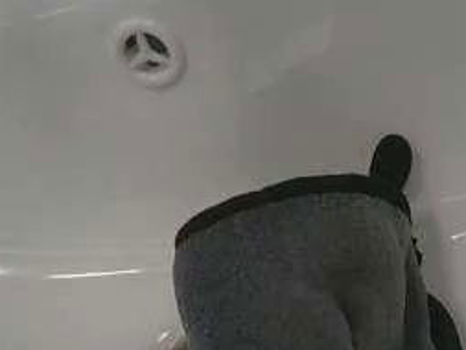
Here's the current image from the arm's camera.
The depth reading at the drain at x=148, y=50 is 277 millimetres.
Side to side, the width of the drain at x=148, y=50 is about 29 millimetres.
